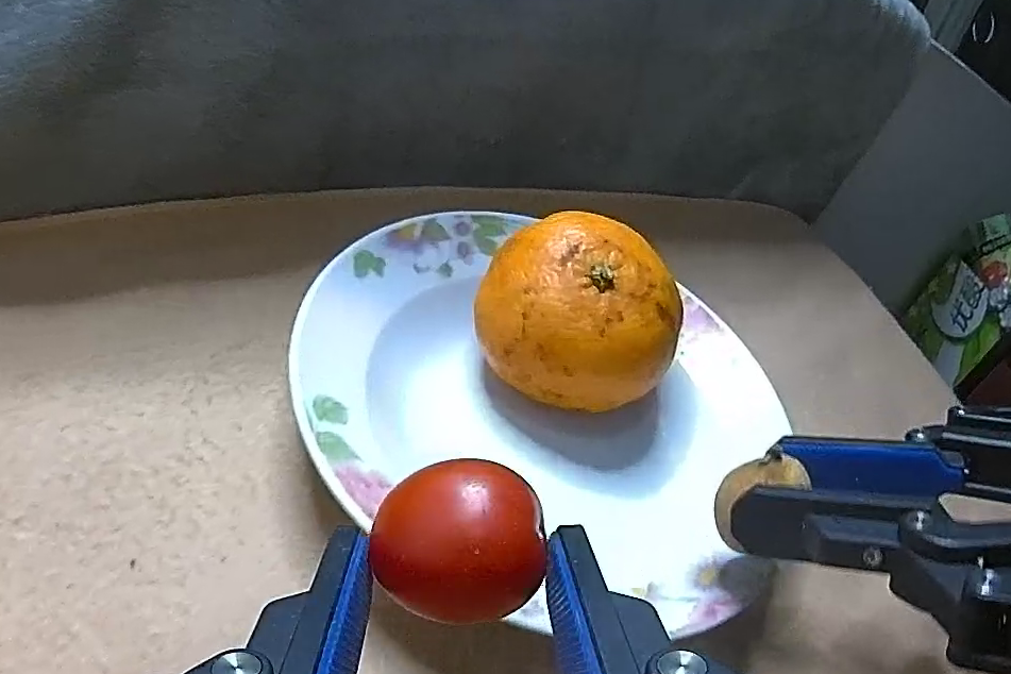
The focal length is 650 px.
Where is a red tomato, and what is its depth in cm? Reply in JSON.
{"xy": [460, 540], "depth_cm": 10.8}
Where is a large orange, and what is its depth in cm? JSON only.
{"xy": [575, 309], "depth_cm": 19.9}
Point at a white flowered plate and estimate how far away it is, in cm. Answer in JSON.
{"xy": [365, 350], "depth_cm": 21.0}
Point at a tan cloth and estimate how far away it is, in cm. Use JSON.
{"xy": [46, 436], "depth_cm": 17.2}
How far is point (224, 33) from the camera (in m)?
0.183
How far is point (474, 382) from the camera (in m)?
0.231
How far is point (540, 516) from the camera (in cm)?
11.8
